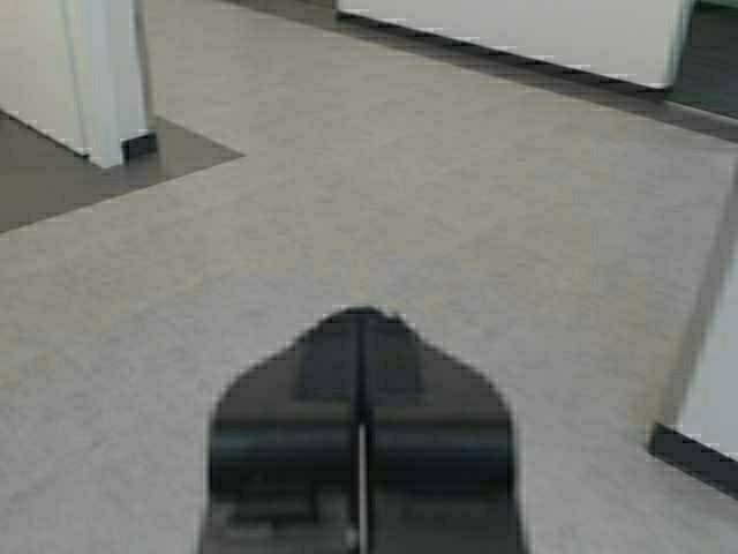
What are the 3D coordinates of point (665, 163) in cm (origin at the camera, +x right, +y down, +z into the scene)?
(110.2, -50.9, 285.2)

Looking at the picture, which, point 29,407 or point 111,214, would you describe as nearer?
point 29,407

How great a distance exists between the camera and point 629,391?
65.89 inches

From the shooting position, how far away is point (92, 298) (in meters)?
2.122

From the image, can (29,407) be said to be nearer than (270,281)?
Yes

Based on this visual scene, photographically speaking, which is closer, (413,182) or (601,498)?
(601,498)

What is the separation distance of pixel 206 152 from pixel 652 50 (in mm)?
2000

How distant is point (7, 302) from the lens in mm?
2093

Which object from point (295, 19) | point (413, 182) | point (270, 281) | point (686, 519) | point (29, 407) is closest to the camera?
point (686, 519)

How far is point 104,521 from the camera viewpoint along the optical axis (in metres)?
1.406

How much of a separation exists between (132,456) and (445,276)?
0.943 m

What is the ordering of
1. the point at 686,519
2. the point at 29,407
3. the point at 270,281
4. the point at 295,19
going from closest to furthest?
1. the point at 686,519
2. the point at 29,407
3. the point at 270,281
4. the point at 295,19

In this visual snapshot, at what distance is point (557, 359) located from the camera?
1767 millimetres

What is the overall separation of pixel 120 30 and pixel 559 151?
170.2 cm

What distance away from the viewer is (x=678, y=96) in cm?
348.9

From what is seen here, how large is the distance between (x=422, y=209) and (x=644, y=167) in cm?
89.0

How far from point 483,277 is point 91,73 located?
1.698m

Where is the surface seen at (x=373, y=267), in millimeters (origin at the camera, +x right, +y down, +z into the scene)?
(7, -96, 2264)

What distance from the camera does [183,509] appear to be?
1.391 metres

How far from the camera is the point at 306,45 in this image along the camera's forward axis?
445.9cm

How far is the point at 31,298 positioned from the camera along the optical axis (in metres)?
2.114

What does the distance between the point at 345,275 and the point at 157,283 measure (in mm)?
542

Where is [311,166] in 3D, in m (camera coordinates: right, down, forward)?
(-0.229, -0.517, 2.976)
